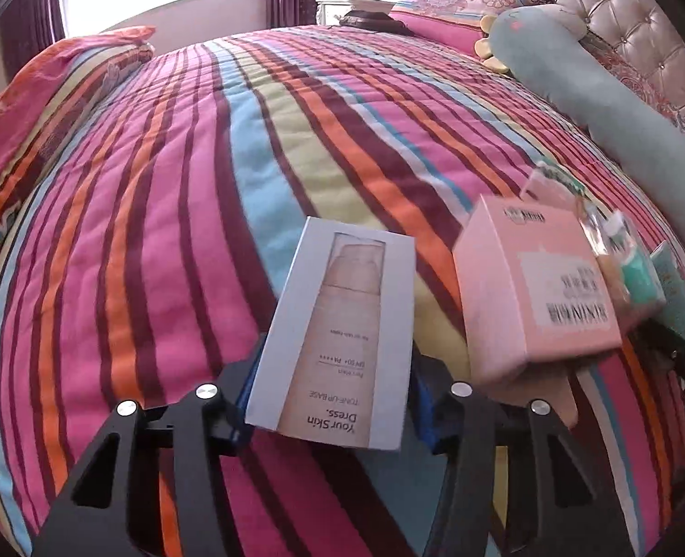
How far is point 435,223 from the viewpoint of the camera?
6.22 inches

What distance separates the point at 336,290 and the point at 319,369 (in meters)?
0.029

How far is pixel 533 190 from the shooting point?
170 millimetres

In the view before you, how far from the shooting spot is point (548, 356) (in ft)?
0.237

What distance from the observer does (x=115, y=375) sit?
0.096 meters

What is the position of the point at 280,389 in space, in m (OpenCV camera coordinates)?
(-0.018, 0.033, 0.077)

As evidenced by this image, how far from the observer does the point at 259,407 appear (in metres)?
0.074

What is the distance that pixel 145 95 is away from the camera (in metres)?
0.304

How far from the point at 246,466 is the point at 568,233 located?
0.171 meters

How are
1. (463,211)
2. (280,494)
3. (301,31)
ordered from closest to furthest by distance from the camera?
1. (280,494)
2. (463,211)
3. (301,31)

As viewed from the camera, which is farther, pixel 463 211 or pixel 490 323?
pixel 463 211

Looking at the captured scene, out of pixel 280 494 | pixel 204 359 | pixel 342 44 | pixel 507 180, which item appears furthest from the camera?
pixel 342 44

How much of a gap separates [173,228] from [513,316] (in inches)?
6.88

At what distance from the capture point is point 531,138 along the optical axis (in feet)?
0.851

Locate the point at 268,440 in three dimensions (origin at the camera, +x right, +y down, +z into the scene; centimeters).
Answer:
(-2.8, 6.2, 9.3)

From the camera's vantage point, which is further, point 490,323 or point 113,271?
point 113,271

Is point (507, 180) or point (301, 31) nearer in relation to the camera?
point (507, 180)

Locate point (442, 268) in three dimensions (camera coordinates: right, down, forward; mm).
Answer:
(52, -5, 141)

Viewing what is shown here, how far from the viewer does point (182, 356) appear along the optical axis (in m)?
0.107

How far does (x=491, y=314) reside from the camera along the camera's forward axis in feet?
0.328

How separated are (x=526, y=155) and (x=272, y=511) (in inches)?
13.35

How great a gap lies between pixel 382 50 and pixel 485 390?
65.2 cm

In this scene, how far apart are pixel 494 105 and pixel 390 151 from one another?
0.882 ft
